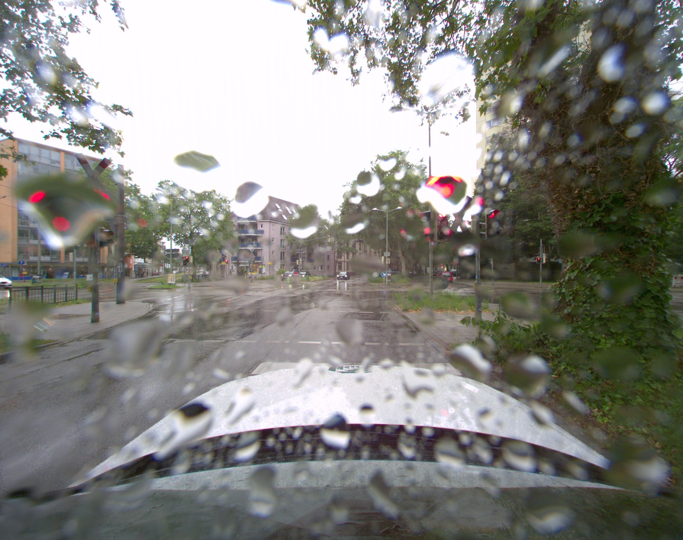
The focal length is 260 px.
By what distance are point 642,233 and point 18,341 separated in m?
37.7

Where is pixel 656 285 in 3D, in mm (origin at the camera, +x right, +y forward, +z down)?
(25839, 21273, 1367)

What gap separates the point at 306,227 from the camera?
52431 millimetres

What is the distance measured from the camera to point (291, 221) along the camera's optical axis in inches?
2140

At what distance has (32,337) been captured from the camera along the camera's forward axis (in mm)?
5522

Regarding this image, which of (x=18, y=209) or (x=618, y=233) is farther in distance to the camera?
(x=18, y=209)

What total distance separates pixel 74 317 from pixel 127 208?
4.32 meters

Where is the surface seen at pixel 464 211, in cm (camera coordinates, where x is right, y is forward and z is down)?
(325, 703, -154)

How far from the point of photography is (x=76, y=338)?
5.92 metres

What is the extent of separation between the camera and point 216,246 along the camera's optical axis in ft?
113

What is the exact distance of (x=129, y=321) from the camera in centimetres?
798

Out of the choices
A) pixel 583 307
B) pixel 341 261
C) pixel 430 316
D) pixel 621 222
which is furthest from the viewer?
pixel 341 261

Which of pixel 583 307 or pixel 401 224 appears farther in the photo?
pixel 401 224

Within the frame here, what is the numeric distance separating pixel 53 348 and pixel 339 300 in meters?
8.91

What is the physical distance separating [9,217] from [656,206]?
8707 centimetres

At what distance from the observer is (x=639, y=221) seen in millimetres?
22475

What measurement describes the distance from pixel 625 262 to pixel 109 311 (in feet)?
166

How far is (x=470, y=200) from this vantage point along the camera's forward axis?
7033 millimetres

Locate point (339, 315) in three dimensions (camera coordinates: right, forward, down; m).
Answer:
(-0.22, 8.47, 1.53)

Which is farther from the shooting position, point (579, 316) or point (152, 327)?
point (152, 327)

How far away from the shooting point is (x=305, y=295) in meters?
30.2

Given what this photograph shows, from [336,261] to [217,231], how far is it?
3410 centimetres

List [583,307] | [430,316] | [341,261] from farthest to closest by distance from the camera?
[341,261] > [430,316] > [583,307]
